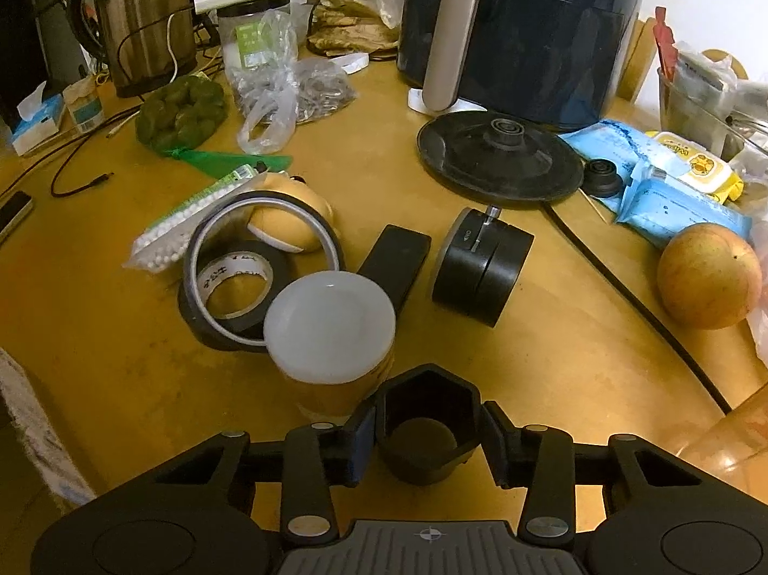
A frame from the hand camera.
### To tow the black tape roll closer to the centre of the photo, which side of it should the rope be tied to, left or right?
Right.

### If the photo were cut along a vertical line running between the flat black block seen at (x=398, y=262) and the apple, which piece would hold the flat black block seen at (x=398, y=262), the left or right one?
Left.

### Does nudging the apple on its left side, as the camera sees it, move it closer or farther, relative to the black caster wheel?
Farther.

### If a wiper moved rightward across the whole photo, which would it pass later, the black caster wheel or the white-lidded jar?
The black caster wheel.

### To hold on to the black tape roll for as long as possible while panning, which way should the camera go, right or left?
Left.

